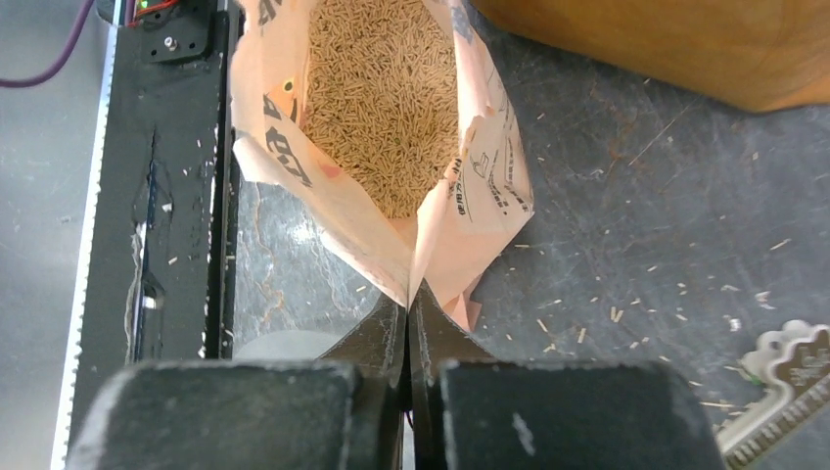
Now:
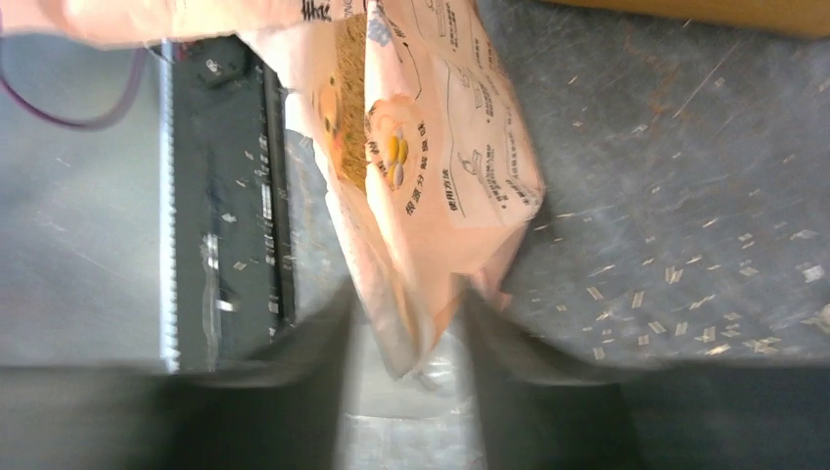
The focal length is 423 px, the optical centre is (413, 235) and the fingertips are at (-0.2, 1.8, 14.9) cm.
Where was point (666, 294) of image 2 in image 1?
[607, 332]
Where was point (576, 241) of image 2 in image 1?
[529, 272]
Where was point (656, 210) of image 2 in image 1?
[606, 250]
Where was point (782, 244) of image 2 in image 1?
[712, 294]
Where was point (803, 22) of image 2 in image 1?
[745, 96]
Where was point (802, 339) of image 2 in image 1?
[725, 384]
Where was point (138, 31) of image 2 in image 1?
out of view
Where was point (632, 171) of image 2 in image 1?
[588, 211]
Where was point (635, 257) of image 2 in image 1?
[582, 293]
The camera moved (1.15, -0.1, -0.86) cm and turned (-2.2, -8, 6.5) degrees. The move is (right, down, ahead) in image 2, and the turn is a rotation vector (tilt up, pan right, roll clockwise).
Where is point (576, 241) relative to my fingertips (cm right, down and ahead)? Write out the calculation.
In image 1: (529, 272)
Lens distortion: small
Corrected for the turn = (529, 272) rotated by (2.2, 8, -6.5) degrees = (598, 240)
Shift in x = 598 - 576 = 22 px
Pixels from centre = 598 - 413 = 185 px
Depth = (focal length * move right - pixels from centre * move ahead) / shift = (423 * 1.15 - 185 * (-0.86)) / 22 = (486.45 - (-159.1)) / 22 = 645.55 / 22 = 29.3 cm
Right of the camera = (x - centre x) * depth / focal length = (576 - 413) * 29.3 / 423 = 11.3 cm
Down from the camera = (y - centre y) * depth / focal length = (241 - 235) * 29.3 / 423 = 0.4 cm
From the fingertips = (right, down, depth) - fingertips = (11.3, 0.4, 29.3) - (-0.2, 1.8, 14.9) = (11.5, -1.4, 14.4) cm
If I closed now, would that point be between the fingertips? no
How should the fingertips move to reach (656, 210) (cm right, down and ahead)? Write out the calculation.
In image 1: (606, 250)
Lens distortion: small
Corrected for the turn = (606, 250) rotated by (2.2, 8, -6.5) degrees = (682, 207)
Shift in x = 682 - 656 = 26 px
Pixels from centre = 682 - 413 = 269 px
Depth = (focal length * move right - pixels from centre * move ahead) / shift = (423 * 1.15 - 269 * (-0.86)) / 26 = (486.45 - (-231.34)) / 26 = 717.79 / 26 = 27.6 cm
Right of the camera ~ 16.0 cm
Down from the camera ~ -1.7 cm
From the fingertips = (right, down, depth) - fingertips = (16.0, -1.7, 27.6) - (-0.2, 1.8, 14.9) = (16.2, -3.5, 12.7) cm
If I closed now, would that point be between the fingertips? no
